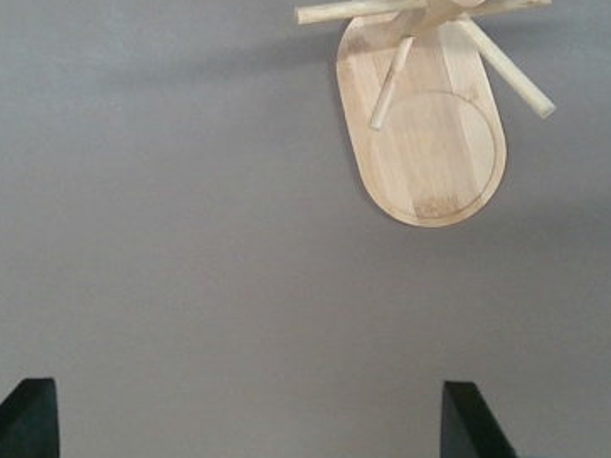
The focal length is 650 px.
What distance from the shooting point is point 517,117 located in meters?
0.61

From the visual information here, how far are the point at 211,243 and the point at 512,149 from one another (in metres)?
0.30

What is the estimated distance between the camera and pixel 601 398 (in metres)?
0.67

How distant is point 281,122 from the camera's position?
0.62m

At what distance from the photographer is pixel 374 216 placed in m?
0.64

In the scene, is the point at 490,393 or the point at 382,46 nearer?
the point at 382,46

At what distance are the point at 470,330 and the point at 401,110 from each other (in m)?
0.23

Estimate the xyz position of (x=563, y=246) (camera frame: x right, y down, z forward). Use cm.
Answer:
(24.9, 1.6, 63.9)

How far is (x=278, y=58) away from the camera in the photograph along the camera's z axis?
0.60 meters

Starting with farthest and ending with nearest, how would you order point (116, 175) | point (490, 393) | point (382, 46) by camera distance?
point (490, 393), point (116, 175), point (382, 46)

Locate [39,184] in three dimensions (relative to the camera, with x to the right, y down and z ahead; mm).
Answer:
(-261, -44, 632)

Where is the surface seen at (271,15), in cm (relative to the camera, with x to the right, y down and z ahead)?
(-3.2, -20.0, 59.7)

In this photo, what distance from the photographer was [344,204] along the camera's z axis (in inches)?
24.92

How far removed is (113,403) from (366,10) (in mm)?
495

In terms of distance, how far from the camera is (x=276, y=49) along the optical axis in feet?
1.98

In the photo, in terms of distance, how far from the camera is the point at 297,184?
0.63 m

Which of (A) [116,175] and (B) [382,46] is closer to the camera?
(B) [382,46]

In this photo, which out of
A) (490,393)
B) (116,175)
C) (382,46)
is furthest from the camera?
(490,393)

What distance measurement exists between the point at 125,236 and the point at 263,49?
227 millimetres

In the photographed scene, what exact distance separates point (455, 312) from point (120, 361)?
1.111 ft

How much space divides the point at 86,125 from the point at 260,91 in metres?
0.17

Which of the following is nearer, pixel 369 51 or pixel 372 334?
pixel 369 51

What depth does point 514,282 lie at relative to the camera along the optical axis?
0.65 meters
